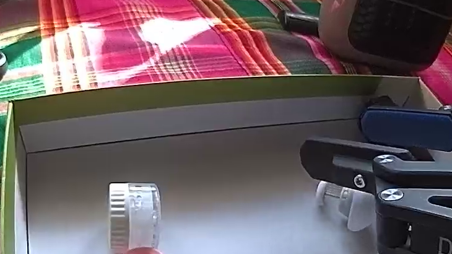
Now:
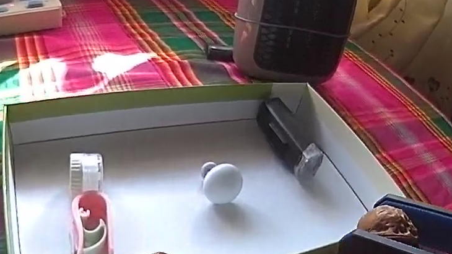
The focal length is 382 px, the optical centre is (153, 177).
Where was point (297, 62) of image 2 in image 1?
[398, 44]
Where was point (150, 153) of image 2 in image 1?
[222, 171]
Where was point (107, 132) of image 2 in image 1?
[157, 136]
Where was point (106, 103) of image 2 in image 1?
[155, 98]
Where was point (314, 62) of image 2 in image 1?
[416, 46]
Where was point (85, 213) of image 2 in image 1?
out of view
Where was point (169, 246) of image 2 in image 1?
out of view
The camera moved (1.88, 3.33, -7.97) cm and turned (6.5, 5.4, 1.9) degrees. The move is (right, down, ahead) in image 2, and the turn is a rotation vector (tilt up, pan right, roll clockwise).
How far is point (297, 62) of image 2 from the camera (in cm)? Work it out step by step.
In image 1: (398, 44)
Lens distortion: too large to triangulate
Estimated depth: about 33.9 cm
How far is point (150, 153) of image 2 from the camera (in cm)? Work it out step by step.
In image 1: (222, 171)
Lens distortion: small
Corrected for the turn = (222, 171) rotated by (-6.5, -5.4, -1.9) degrees = (186, 213)
Shift in y = 213 - 153 = 60 px
Pixels from centre = 213 - 177 = 36 px
Depth = (focal length * move down - pixels from centre * move ahead) / shift = (382 * 3.33 - 36 * (-7.97)) / 60 = (1272.06 - (-286.92)) / 60 = 1558.98 / 60 = 26.0 cm
